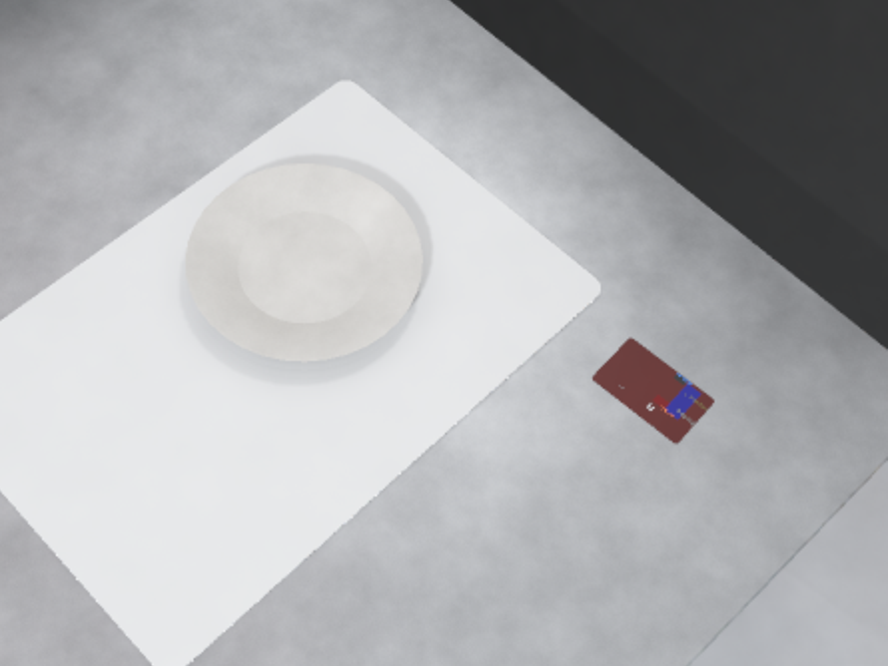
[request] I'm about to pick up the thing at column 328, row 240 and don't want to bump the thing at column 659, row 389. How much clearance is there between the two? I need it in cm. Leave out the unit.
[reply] 15.8
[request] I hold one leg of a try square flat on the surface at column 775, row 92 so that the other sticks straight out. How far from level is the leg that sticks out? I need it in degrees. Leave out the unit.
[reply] 0
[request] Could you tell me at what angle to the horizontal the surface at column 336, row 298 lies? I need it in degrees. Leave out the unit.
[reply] 0
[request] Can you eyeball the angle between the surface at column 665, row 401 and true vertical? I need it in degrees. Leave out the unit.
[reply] 90
